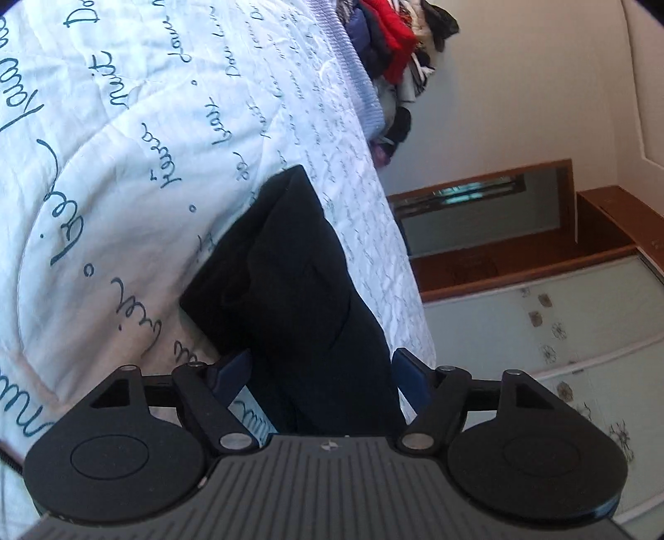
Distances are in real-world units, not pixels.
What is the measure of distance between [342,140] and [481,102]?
232.1 cm

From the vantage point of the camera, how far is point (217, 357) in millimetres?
157

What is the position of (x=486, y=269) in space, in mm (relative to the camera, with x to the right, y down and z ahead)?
(1394, -89, 2475)

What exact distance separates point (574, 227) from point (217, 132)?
3349 millimetres

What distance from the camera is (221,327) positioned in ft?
0.504

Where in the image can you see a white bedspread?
[125,146]

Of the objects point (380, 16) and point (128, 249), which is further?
point (380, 16)

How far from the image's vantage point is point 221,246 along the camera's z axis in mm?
171

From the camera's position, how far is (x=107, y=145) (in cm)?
10.8

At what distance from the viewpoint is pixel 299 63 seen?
0.375 meters

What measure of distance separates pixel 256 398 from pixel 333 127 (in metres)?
0.428

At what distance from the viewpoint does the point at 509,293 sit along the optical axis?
5.545ft

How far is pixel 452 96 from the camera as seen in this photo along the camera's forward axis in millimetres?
2082

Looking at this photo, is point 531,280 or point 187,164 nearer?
point 187,164

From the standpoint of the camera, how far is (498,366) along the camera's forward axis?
1.297 meters

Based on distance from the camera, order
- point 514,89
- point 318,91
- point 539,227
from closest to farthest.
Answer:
point 318,91, point 514,89, point 539,227

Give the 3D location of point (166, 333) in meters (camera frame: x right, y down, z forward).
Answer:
(-0.077, 0.026, 0.133)

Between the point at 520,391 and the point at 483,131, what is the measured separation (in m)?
2.782
